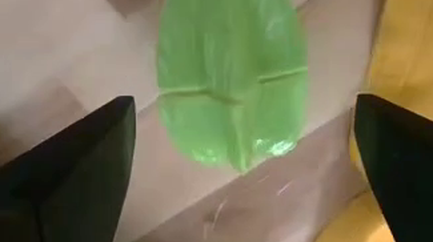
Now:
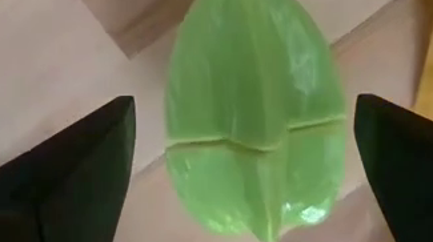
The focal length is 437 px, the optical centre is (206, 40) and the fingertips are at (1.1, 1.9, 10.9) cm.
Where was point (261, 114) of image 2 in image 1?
[237, 69]
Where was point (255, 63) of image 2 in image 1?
[231, 28]
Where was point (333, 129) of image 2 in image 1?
[298, 79]
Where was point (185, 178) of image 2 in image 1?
[175, 121]
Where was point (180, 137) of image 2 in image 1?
[169, 88]
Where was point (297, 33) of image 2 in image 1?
[268, 1]
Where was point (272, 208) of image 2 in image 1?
[245, 144]
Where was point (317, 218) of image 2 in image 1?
[283, 151]
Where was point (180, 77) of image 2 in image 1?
[169, 40]
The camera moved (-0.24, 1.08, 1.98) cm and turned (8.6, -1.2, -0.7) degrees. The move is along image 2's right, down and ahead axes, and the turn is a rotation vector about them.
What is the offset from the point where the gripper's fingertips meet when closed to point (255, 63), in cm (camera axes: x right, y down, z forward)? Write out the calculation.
In image 1: (231, 28)
Lens distortion: small
Without the rotation = (231, 28) rotated by (-8.6, 1.2, 0.7) degrees = (240, 94)
Shift in y = 94 - 63 = 31 px
Pixels from centre = 94 - 40 = 54 px
Depth = (focal length * move down - pixels from centre * move ahead) / shift = (437 * 1.08 - 54 * 1.98) / 31 = (471.96 - 106.92) / 31 = 365.04 / 31 = 11.8 cm
Right of the camera = (x - centre x) * depth / focal length = (255 - 206) * 11.8 / 437 = 1.3 cm
Down from the camera = (y - centre y) * depth / focal length = (63 - 40) * 11.8 / 437 = 0.6 cm
From the fingertips = (right, down, depth) - fingertips = (1.3, 0.6, 11.8) - (1.1, 1.9, 10.9) = (0.2, -1.3, 0.9) cm
Would the fingertips close on that exact spot? maybe
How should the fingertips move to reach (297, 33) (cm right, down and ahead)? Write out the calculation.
In image 1: (268, 1)
Lens distortion: small
Without the rotation = (268, 1) rotated by (-8.6, 1.2, 0.7) degrees = (277, 68)
Shift in y = 68 - 33 = 35 px
Pixels from centre = 68 - 40 = 28 px
Depth = (focal length * move down - pixels from centre * move ahead) / shift = (437 * 1.08 - 28 * 1.98) / 35 = (471.96 - 55.44) / 35 = 416.52 / 35 = 11.9 cm
Right of the camera = (x - centre x) * depth / focal length = (297 - 206) * 11.9 / 437 = 2.5 cm
Down from the camera = (y - centre y) * depth / focal length = (33 - 40) * 11.9 / 437 = -0.2 cm
From the fingertips = (right, down, depth) - fingertips = (2.5, -0.2, 11.9) - (1.1, 1.9, 10.9) = (1.4, -2.1, 1.0) cm
Would the fingertips close on that exact spot? no
